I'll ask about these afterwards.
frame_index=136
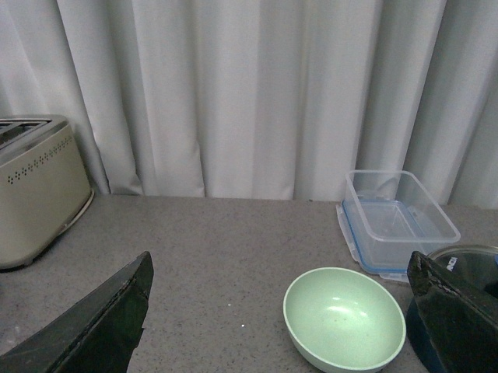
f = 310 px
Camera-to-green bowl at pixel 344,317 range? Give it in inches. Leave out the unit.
16
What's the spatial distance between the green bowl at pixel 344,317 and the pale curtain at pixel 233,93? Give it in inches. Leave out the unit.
16
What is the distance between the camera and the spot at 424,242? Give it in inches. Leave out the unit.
17
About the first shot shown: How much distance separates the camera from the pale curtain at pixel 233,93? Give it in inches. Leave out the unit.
22
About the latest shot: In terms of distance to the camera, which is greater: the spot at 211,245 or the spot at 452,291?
spot at 211,245
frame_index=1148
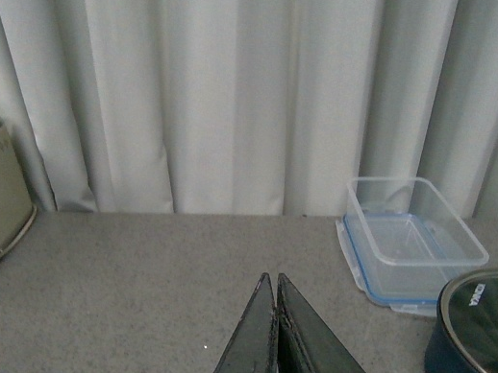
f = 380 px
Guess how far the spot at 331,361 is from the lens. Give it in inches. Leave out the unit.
3
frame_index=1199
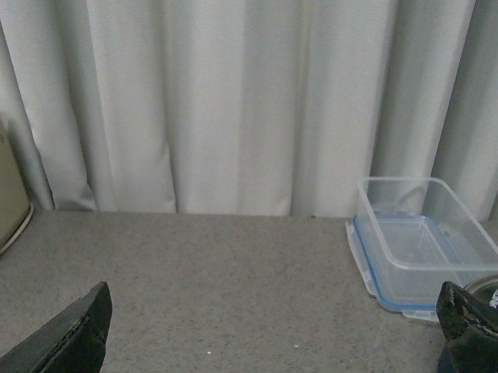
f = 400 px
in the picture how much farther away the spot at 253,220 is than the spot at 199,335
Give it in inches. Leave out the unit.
8
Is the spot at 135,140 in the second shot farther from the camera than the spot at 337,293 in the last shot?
yes
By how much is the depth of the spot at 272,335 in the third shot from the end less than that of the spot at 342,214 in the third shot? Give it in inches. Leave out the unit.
11
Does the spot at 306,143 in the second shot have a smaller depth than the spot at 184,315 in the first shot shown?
no
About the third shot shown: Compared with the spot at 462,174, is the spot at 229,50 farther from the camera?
no
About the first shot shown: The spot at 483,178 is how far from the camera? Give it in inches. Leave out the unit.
24
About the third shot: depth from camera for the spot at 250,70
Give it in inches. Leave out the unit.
22
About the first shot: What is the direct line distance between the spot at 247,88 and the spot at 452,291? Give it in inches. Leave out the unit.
20
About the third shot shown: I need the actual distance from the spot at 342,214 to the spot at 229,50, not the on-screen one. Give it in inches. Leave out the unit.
13
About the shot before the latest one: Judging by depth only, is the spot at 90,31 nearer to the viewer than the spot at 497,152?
yes
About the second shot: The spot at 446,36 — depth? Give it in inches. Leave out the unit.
21
